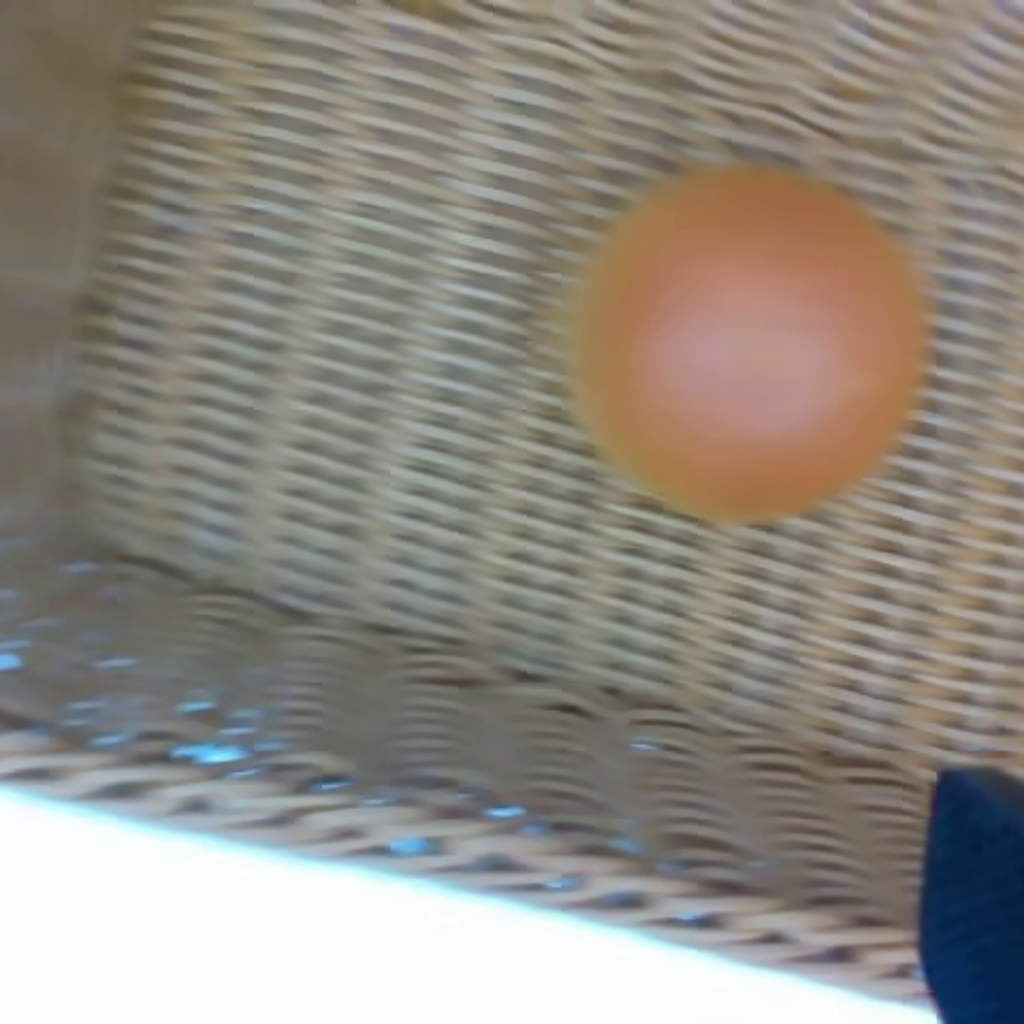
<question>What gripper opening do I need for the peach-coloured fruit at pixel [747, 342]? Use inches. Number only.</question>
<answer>2.6</answer>
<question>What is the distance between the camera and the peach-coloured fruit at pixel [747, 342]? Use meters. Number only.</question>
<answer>0.232</answer>
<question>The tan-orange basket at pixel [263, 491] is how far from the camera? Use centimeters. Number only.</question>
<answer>27.1</answer>
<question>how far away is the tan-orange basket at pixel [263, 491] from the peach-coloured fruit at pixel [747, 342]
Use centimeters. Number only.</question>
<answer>10.2</answer>
